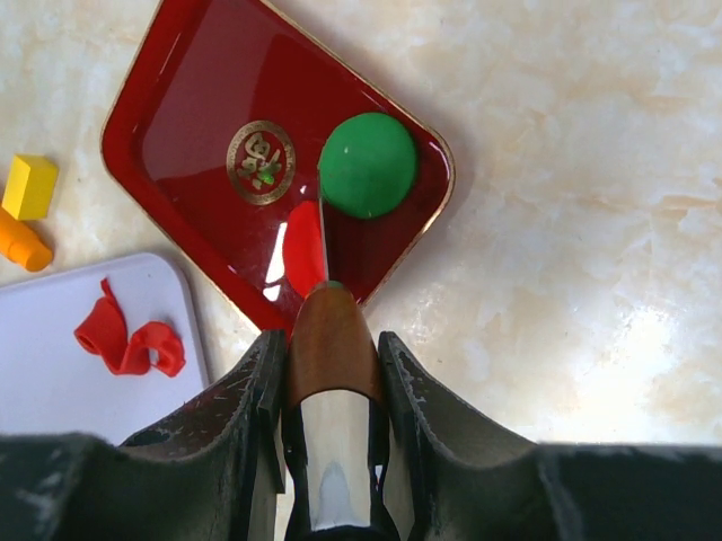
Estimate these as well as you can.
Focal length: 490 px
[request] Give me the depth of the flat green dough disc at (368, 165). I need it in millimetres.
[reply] Estimated at 288 mm.
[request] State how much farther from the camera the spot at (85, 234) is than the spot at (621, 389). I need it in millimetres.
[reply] The spot at (85, 234) is farther by 151 mm.
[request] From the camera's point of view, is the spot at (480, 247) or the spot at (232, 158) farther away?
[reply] It's the spot at (232, 158).
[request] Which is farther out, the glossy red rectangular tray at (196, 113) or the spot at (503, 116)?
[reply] The glossy red rectangular tray at (196, 113) lies farther out.
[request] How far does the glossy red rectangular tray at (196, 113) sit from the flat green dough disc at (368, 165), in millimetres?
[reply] That's roughly 144 mm.
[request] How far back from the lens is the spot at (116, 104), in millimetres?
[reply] 349 mm, roughly.
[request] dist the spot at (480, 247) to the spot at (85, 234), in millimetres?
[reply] About 329 mm.
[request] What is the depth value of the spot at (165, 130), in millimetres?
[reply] Its depth is about 360 mm.
